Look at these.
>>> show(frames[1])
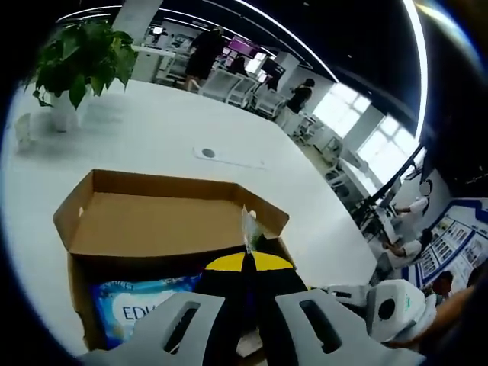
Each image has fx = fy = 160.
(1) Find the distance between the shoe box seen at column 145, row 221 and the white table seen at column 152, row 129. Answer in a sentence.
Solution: The shoe box seen at column 145, row 221 and the white table seen at column 152, row 129 are 34.2 centimeters apart.
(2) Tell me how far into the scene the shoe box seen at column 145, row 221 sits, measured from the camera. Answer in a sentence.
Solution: The image puts the shoe box seen at column 145, row 221 at a depth of 18.0 centimeters.
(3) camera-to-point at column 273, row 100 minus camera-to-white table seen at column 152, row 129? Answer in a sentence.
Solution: The point at column 273, row 100 sits deeper in the scene than the white table seen at column 152, row 129, by 264.1 centimeters.
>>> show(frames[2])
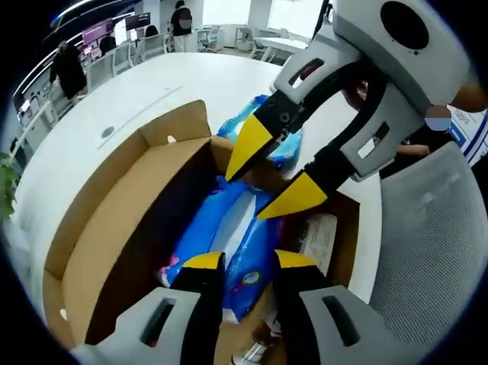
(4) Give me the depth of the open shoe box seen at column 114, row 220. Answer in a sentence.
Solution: The range from the camera to the open shoe box seen at column 114, row 220 is 10.5 centimeters.
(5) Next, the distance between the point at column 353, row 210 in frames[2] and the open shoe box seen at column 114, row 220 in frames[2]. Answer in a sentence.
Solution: The straight-line distance between the point at column 353, row 210 in frames[2] and the open shoe box seen at column 114, row 220 in frames[2] is 22.0 centimeters.
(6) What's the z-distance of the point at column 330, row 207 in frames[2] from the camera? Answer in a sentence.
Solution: The point at column 330, row 207 in frames[2] appears at a camera distance of 13.7 centimeters.
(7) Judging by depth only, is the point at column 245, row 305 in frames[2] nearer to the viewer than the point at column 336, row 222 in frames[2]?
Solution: Yes.
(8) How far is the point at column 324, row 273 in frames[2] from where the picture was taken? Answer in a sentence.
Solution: The camera sees the point at column 324, row 273 in frames[2] at a depth of 10.7 centimeters.
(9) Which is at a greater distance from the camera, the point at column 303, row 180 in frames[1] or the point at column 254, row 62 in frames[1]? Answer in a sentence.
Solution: Of the two, the point at column 303, row 180 in frames[1] and the point at column 254, row 62 in frames[1], the farther is the point at column 254, row 62 in frames[1].
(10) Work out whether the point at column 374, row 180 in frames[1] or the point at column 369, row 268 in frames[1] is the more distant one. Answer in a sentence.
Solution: Between the point at column 374, row 180 in frames[1] and the point at column 369, row 268 in frames[1], the greater distance from the camera belongs to the point at column 374, row 180 in frames[1].
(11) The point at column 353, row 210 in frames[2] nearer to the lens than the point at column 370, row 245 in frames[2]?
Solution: Yes.
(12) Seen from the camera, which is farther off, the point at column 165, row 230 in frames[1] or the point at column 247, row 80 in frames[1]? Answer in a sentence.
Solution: Looking at the point at column 165, row 230 in frames[1] and the point at column 247, row 80 in frames[1], the one further back is the point at column 247, row 80 in frames[1].
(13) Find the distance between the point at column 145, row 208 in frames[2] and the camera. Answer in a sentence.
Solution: Looking through the camera, the point at column 145, row 208 in frames[2] is about 9.7 centimeters away.
